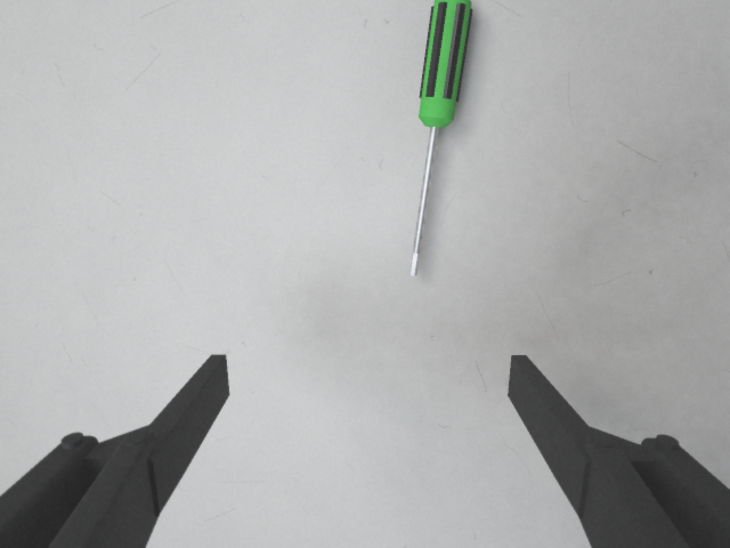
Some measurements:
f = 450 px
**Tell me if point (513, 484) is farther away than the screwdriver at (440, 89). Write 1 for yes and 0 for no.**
1

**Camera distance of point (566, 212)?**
17.5 cm.

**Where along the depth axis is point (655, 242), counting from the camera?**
16.8 cm.

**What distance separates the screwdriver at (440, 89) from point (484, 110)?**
2.1 cm.

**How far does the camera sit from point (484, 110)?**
17.6 cm.

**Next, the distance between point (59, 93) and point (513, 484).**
29.9 cm.

